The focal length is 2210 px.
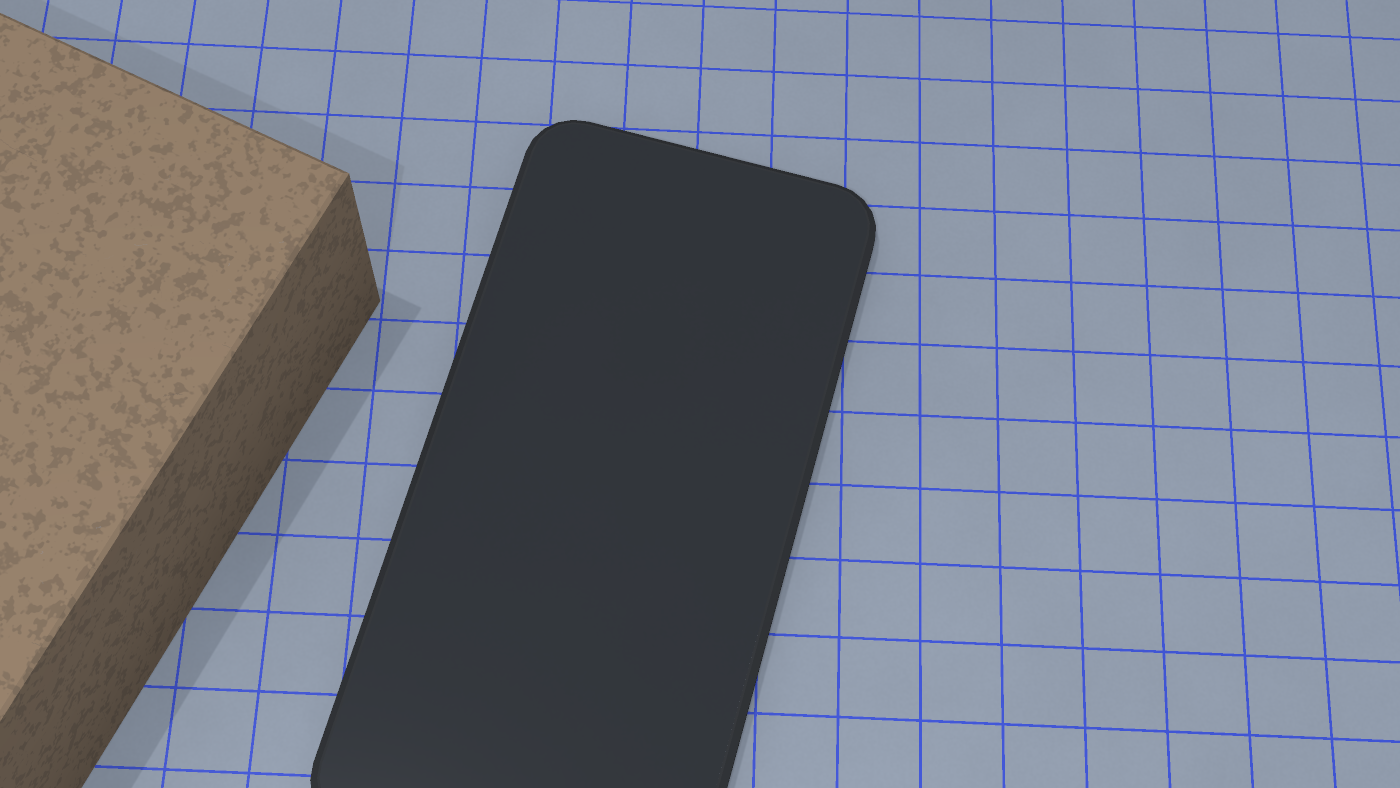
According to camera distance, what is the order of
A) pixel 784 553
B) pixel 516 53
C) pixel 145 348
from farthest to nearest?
pixel 516 53
pixel 784 553
pixel 145 348

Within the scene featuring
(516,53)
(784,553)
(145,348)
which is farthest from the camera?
(516,53)

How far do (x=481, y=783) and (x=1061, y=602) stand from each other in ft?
0.40

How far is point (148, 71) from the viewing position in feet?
1.60

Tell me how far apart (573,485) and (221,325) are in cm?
8.1

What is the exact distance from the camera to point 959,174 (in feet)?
1.59

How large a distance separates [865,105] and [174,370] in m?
0.17

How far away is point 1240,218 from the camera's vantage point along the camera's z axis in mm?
483

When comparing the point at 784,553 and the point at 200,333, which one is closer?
the point at 200,333

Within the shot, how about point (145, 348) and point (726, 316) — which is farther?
point (726, 316)

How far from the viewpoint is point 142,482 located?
1.280 ft

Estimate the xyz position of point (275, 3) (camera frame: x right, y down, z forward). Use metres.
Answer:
(-0.096, -0.088, 0.497)

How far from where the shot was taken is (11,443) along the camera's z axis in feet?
1.29

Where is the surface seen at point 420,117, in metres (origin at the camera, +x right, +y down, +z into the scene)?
(-0.062, -0.061, 0.487)

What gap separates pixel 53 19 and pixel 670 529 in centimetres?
18.5

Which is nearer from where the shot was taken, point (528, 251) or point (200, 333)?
point (200, 333)

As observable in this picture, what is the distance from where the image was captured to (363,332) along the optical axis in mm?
466

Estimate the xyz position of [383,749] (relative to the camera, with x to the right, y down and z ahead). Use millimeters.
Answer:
(-61, 68, 423)

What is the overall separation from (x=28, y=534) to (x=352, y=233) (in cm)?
8.8

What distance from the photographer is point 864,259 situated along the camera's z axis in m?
0.47

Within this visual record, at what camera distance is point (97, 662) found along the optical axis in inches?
15.92

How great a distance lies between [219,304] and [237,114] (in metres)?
0.09

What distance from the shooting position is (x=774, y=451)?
44.9 centimetres
